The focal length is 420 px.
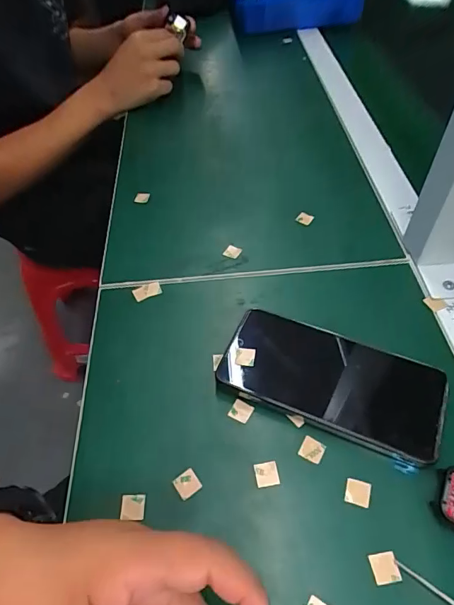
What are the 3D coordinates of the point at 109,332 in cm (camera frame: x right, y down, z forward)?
(-10.5, 2.7, 37.3)

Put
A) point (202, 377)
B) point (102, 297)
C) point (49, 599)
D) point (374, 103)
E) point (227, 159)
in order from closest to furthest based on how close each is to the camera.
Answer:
point (49, 599), point (202, 377), point (102, 297), point (227, 159), point (374, 103)

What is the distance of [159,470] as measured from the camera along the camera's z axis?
29.1 centimetres

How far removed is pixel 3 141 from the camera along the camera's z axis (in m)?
0.581

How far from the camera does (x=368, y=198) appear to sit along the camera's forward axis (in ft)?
2.103

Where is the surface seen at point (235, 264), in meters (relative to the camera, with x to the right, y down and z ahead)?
(0.009, -0.037, 0.410)

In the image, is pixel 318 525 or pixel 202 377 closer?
pixel 318 525

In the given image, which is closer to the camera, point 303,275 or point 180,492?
point 180,492

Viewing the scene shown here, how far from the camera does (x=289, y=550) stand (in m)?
0.257

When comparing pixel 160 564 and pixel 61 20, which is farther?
pixel 61 20

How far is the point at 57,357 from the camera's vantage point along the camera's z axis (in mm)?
1047

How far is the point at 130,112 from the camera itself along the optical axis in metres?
0.607

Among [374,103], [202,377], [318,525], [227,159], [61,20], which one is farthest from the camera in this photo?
[374,103]

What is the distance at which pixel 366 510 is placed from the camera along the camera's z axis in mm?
268

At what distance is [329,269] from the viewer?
40.4 centimetres

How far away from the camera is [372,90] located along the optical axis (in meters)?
1.109

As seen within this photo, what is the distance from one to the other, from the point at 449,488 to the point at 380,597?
0.260 feet

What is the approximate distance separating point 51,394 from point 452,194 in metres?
1.073

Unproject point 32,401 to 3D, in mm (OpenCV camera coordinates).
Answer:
(-518, 264, 1108)

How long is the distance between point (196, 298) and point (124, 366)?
0.091 m

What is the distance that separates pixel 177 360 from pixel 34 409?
916mm

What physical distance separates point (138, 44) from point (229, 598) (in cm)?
64.7

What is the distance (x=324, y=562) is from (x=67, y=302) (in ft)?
3.885
